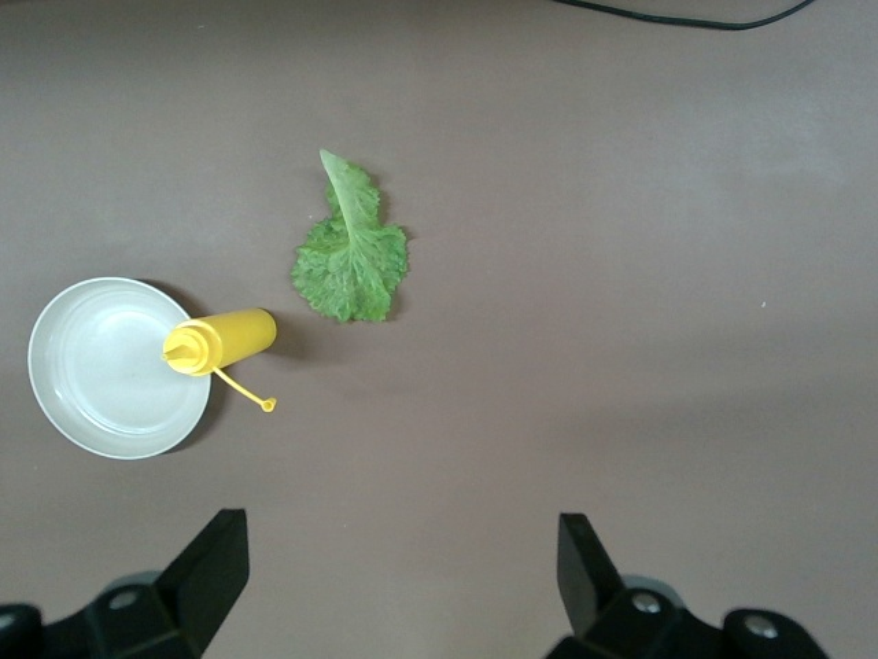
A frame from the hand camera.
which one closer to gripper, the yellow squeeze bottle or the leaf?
yellow squeeze bottle
